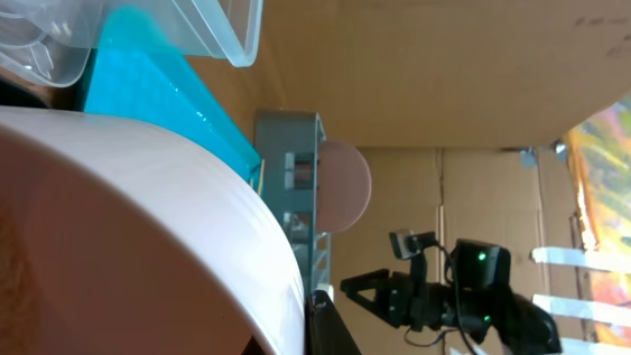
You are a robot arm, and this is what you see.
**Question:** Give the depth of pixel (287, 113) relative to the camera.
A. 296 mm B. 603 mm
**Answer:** B.

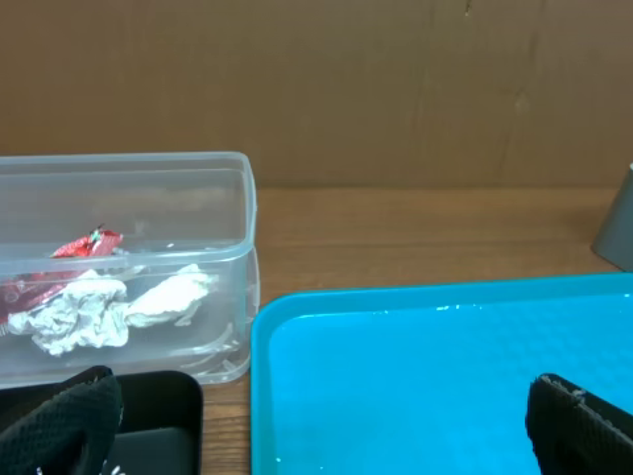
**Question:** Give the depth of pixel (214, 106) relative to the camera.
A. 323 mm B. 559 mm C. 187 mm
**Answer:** B.

